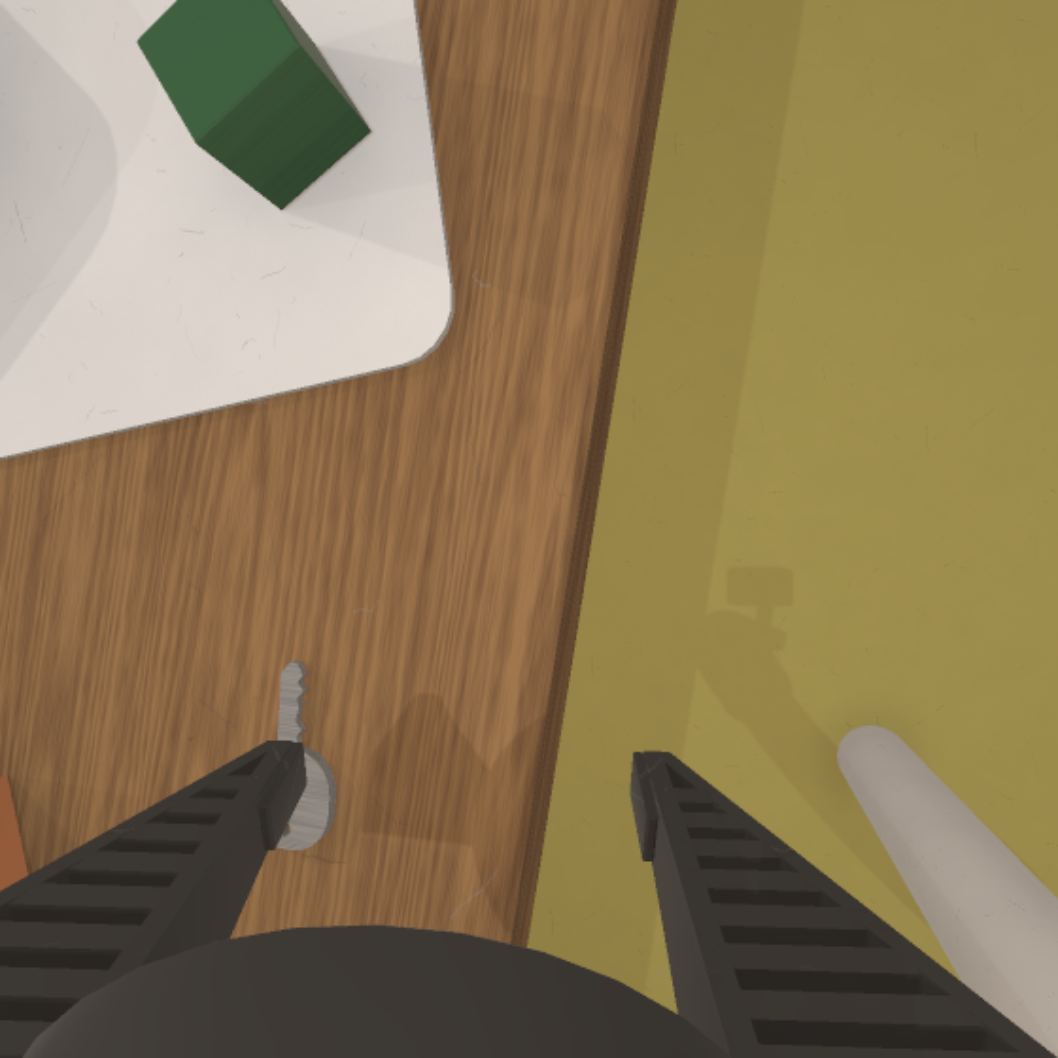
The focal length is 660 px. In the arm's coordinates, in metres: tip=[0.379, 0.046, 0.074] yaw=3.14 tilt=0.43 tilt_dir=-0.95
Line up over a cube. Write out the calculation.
Cube: pixel (254, 91)
Where the gripper would land: (537, 704)
Gap right in the image ≈ -0.057 m
Gap up in the image ≈ 0.134 m
Image right, in the arm's axes = (cos(yaw), sin(yaw)) = (cos(3.14), sin(3.14)) = (-1.000, 0.002)
Image up, in the arm's axes = (-sin(yaw), cos(yaw)) = (-0.002, -1.000)
Move = gap right × image right + gap up × image up = -0.057 × (-1.000, 0.002) + 0.134 × (-0.002, -1.000) = (0.057, -0.134) m
New position = tip + move = (0.379, 0.046) + (0.057, -0.134) = (0.436, -0.088) m
Distance to move = √(0.057² + (-0.134)²) = 0.146 m
Lined up before the move (within 0.02 m)? 0.146 ≥ 0.02, so no
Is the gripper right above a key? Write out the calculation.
Key: pixel (320, 773)
Where the gripper would land: (537, 704)
Gap right in the image ≈ -0.055 m
Gap up in the image ≈ -0.021 m
Image right, in the arm's axes = (cos(yaw), sin(yaw)) = (cos(3.14), sin(3.14)) = (-1.000, 0.002)
Image up, in the arm's axes = (-sin(yaw), cos(yaw)) = (-0.002, -1.000)
Move = gap right × image right + gap up × image up = -0.055 × (-1.000, 0.002) + (-0.021) × (-0.002, -1.000) = (0.055, 0.021) m
New position = tip + move = (0.379, 0.046) + (0.055, 0.021) = (0.434, 0.067) m
Distance to move = √(0.055² + 0.021²) = 0.059 m
Lined up (within 0.02 m)? 0.059 ≥ 0.02, so no
